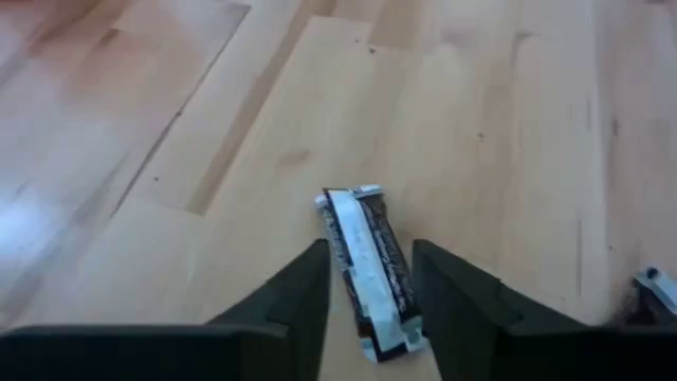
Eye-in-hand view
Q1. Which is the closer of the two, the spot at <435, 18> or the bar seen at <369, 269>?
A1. the bar seen at <369, 269>

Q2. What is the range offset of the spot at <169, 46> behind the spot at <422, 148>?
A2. 4.8 cm

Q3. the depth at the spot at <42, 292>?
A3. 14.7 cm

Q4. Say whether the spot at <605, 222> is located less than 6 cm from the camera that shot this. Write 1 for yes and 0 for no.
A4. 0

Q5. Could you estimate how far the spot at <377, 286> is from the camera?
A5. 12.9 cm

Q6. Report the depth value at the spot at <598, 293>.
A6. 13.6 cm

